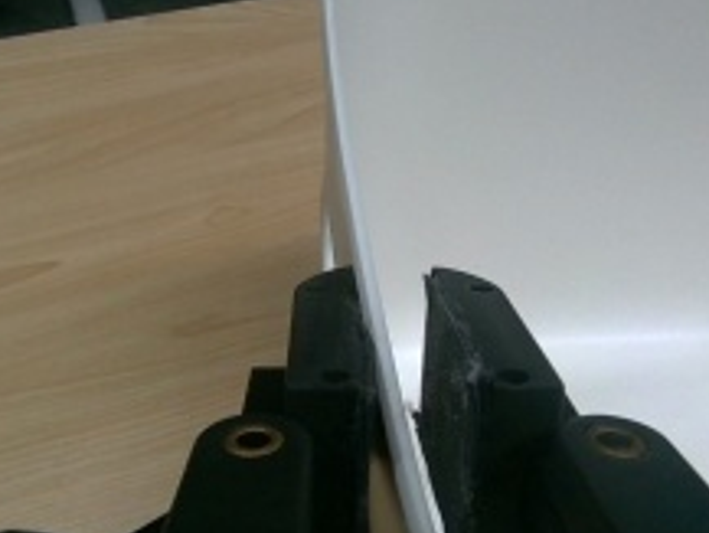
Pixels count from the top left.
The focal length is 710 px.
From where the picture was taken, pixel (x=76, y=469) is about 8.8 inches away.
Pixel (x=560, y=237) sits 9.8 inches from the camera.
Going straight from pixel (x=622, y=266) to pixel (x=76, y=469) covers 7.9 inches.
Relative to the camera, pixel (x=622, y=266) sits at a depth of 10.2 inches.
The camera sees pixel (x=664, y=495) at a depth of 2.6 inches.
The vector from pixel (x=214, y=178) to pixel (x=664, y=495) has a length of 11.5 inches.
Relative to pixel (x=550, y=263), pixel (x=214, y=178) is further back by 3.2 inches.
Straight-line distance, pixel (x=560, y=237) to pixel (x=34, y=138): 10.0 inches.
